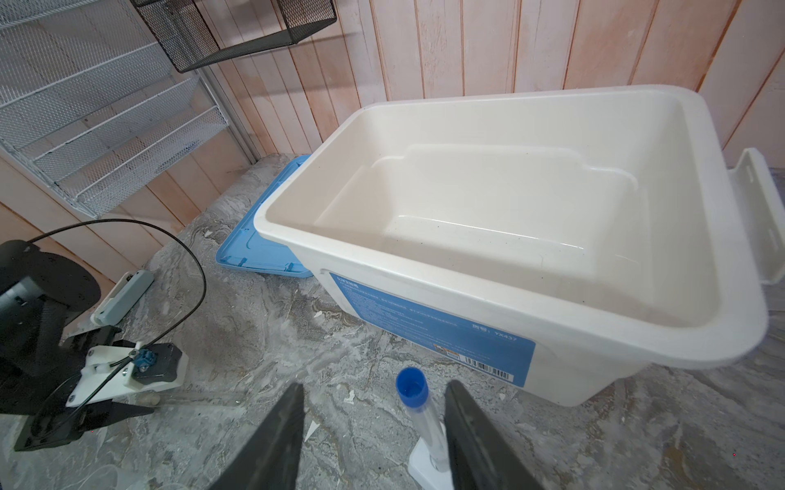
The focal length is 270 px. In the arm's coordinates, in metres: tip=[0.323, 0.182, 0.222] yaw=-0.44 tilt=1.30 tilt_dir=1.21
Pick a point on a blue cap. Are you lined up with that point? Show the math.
Blue cap: pixel (410, 381)
Going straight down, the gripper lands at: (438, 487)
Offset right in the image ≈ 0.008 m, after correcting for the viewing angle (in raw pixels, the point is left of the landing spot)
Offset up in the image ≈ 0.020 m
Image right, in the arm's axes = (cos(yaw), sin(yaw)) = (cos(-0.44), sin(-0.44)) = (0.905, -0.426)
Image up, in the arm's axes = (-sin(yaw), cos(yaw)) = (0.426, 0.905)
Move = offset right * image right + offset up * image up = 0.008 * (0.905, -0.426) + 0.020 * (0.426, 0.905) = (0.016, 0.015) m
New position = tip + move = (0.323, 0.182) + (0.016, 0.015) = (0.339, 0.197) m
Distance to move = sqrt(0.016^2 + 0.015^2) = 0.022 m
Lined up (within 0.02 m)? 0.022 >= 0.02, so no
